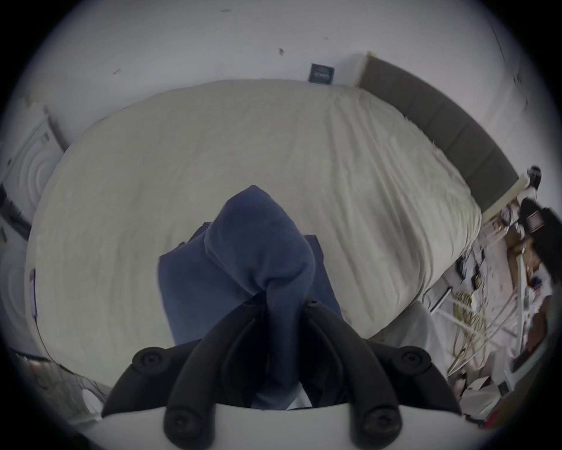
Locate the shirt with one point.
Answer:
(251,250)

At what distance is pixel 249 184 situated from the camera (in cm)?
29.7

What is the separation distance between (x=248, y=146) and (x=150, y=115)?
19.71 inches

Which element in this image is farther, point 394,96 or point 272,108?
point 394,96

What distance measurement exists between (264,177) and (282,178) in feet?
0.111

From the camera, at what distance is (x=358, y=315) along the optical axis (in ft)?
0.718

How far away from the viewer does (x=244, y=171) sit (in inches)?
12.21

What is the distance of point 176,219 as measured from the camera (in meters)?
0.245

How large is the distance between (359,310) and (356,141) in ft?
1.417

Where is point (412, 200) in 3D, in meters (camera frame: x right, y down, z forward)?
(0.334, -0.063, 0.341)

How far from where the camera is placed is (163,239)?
0.226 meters

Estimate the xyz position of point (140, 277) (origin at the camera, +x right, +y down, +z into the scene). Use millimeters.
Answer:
(-218, 82, 191)

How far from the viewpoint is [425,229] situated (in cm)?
30.4

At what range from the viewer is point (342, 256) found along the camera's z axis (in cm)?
25.6

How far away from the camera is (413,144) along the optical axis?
49.1 cm

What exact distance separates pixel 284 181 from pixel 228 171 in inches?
4.35
